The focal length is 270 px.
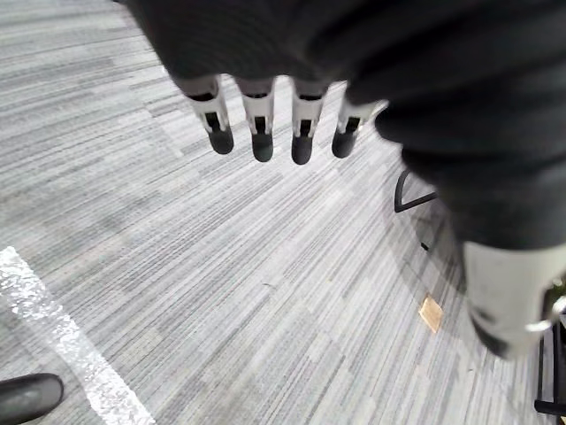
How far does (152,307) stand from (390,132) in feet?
1.700

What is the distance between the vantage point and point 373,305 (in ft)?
2.606

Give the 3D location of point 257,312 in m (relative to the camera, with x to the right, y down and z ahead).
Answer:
(-0.072, 0.201, 0.584)

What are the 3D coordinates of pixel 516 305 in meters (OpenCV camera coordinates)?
(0.087, 0.033, 0.104)

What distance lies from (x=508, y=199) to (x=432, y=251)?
3.774 ft

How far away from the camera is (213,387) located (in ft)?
1.612

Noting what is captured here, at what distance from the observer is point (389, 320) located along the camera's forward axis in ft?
2.657

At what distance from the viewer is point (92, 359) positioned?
0.409 metres

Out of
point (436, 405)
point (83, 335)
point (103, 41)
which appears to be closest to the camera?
point (83, 335)

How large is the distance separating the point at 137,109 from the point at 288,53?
63.8 centimetres

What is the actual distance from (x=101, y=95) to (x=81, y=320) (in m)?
0.431

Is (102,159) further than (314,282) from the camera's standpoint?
No

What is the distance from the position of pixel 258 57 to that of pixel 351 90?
0.025 meters

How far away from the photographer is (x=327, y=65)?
0.204 ft

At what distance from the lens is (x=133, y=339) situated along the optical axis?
44.6 cm

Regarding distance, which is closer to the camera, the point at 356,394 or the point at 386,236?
the point at 356,394

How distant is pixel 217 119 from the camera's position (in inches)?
5.03

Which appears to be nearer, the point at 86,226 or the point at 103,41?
the point at 86,226

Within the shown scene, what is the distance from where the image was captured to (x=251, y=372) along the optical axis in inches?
21.15

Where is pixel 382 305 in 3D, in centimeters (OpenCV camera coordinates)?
(27.9, 26.1, 81.5)

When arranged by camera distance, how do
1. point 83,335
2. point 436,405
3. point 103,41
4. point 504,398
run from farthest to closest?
point 504,398, point 436,405, point 103,41, point 83,335

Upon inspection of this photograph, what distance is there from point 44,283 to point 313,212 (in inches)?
23.13

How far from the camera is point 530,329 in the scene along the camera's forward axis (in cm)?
11.3
